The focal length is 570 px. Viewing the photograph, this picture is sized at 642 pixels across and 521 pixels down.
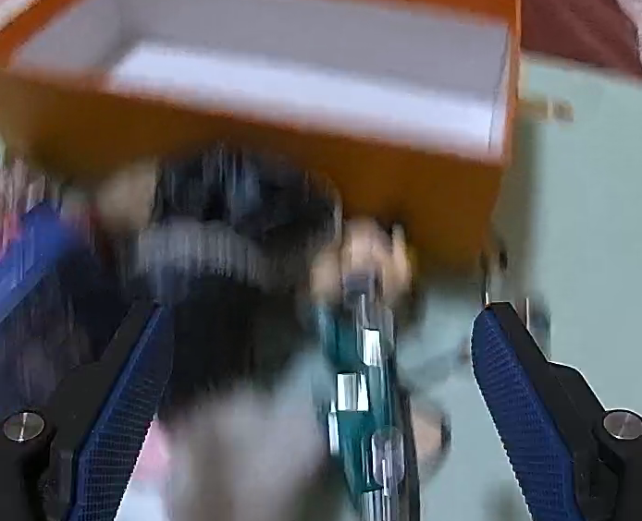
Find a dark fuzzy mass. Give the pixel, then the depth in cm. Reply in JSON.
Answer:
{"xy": [228, 232], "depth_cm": 17.6}

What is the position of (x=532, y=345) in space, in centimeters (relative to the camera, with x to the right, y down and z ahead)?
(3.7, 1.6, 9.5)

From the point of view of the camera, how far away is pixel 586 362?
202 millimetres

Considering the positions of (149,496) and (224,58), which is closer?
(149,496)

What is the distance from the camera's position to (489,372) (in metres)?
0.106

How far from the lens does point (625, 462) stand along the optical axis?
0.219 feet

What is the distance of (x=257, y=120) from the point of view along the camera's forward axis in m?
0.190

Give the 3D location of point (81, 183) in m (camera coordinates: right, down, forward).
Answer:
(-0.116, -0.034, 0.257)

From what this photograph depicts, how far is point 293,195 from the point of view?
7.36 inches

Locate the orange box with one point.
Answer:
(249,94)

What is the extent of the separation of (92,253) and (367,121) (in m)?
0.171

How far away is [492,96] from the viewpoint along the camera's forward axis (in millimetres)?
289

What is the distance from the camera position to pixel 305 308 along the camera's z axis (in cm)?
19.1

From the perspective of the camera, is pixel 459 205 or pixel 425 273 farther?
pixel 425 273

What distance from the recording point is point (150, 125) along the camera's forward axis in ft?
0.688

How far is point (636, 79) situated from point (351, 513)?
12.34 inches

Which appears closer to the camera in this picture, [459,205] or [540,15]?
[459,205]

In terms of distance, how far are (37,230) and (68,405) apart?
3.86 inches

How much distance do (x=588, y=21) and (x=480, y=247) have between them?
224 millimetres
